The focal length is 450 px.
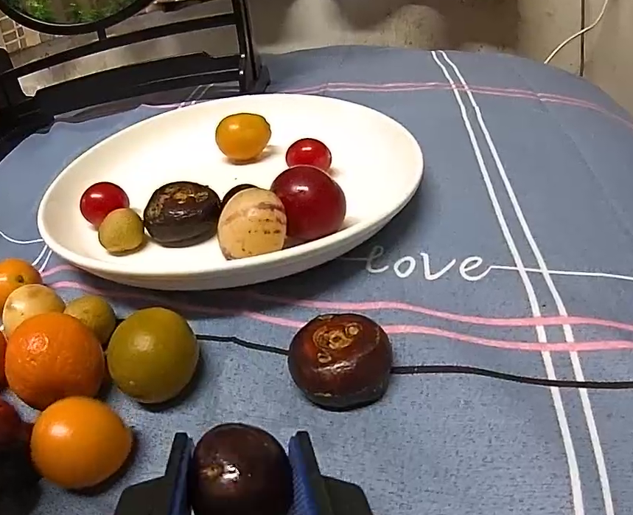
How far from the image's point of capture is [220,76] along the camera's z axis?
0.480 metres

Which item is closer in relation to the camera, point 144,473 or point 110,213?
point 144,473

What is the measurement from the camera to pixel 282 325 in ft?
0.677

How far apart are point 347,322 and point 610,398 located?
0.390 feet

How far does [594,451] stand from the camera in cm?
13.8

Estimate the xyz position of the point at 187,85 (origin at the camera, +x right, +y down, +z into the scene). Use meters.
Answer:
(-0.141, -0.205, 0.488)

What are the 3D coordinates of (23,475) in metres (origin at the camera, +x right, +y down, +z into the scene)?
(-0.108, 0.079, 0.128)

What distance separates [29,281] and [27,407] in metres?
0.078

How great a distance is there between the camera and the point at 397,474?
14.4cm

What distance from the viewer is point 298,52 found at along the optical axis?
61.6cm

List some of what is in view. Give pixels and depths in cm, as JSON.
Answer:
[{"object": "rough brown flattened fruit", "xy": [341, 359], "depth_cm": 16.5}, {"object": "worktop", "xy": [580, 440], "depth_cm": 14.3}]

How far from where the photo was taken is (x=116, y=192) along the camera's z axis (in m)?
0.269

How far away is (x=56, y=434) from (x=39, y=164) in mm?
386

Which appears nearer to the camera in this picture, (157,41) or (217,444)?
(217,444)

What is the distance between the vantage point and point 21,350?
15.4cm

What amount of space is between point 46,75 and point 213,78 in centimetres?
102.4

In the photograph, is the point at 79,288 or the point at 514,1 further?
the point at 514,1

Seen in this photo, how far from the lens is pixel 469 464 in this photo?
14.4cm
